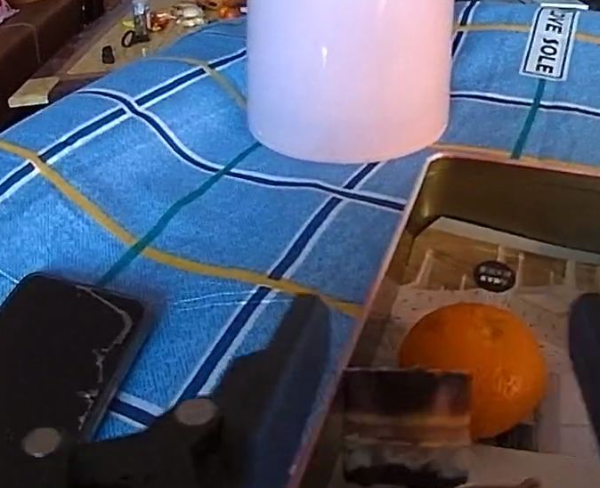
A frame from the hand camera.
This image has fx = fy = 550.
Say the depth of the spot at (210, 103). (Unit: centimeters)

About 36.1 centimeters.

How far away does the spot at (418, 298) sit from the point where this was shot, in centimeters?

About 22.1 centimeters.

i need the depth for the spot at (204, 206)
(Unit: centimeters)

About 28.8 centimeters.

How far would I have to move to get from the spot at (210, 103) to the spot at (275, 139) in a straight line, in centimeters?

About 6.3 centimeters.

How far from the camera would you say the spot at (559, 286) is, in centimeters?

About 21.8 centimeters.

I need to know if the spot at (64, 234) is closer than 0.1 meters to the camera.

No.

